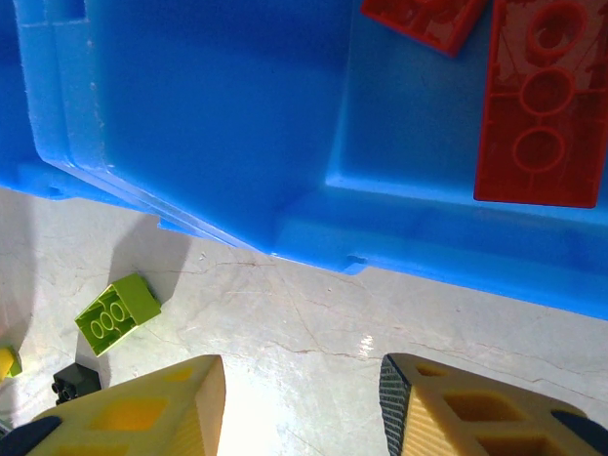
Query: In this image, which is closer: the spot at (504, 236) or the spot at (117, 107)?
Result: The spot at (117, 107).
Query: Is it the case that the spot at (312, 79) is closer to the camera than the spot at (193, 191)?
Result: No.
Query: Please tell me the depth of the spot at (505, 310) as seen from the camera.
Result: Roughly 152 millimetres.
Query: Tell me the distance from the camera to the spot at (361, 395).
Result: Roughly 195 millimetres.
